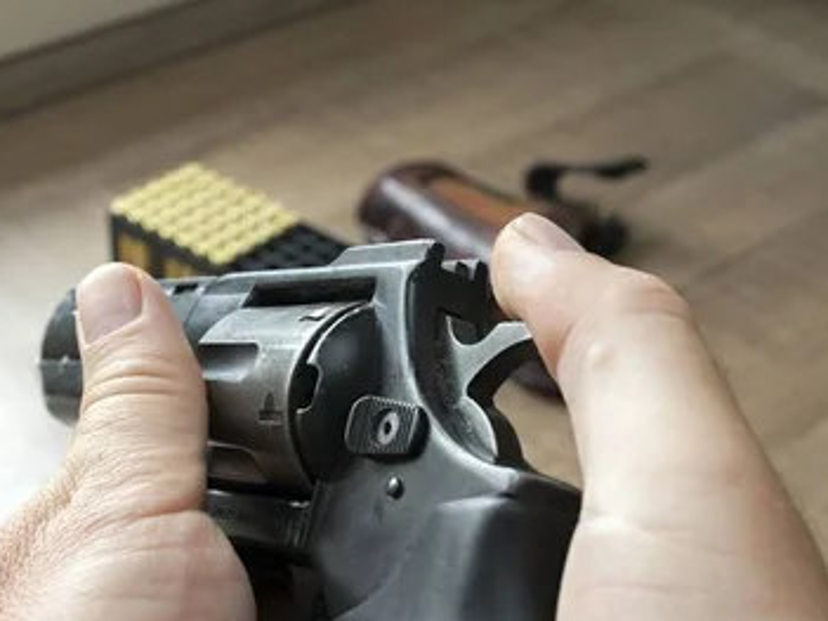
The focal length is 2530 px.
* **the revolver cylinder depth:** 45.8 cm
